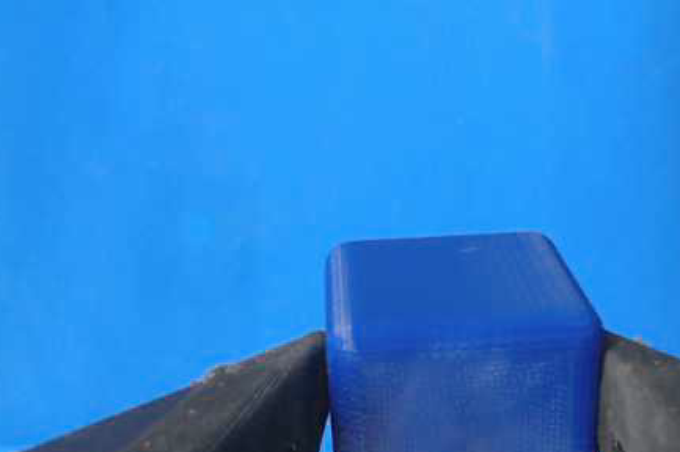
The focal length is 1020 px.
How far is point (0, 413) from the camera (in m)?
0.354
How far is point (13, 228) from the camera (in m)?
0.374
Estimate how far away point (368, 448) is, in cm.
13.9
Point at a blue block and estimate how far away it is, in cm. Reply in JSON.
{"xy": [464, 339], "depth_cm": 13.4}
